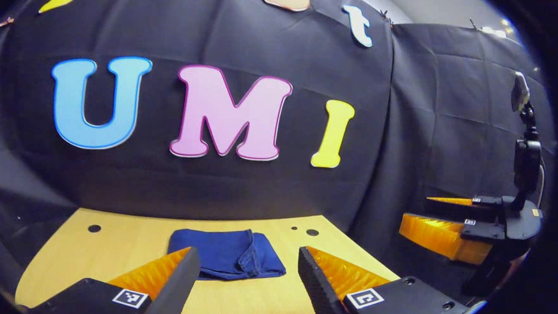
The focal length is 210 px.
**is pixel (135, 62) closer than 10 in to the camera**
no

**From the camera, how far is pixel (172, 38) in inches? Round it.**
18 in

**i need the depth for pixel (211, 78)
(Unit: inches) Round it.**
21 in

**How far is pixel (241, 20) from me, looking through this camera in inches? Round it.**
20 in

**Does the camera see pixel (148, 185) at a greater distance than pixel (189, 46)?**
yes

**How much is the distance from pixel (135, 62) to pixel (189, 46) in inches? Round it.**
7 in

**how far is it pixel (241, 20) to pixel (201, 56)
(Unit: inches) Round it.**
8 in

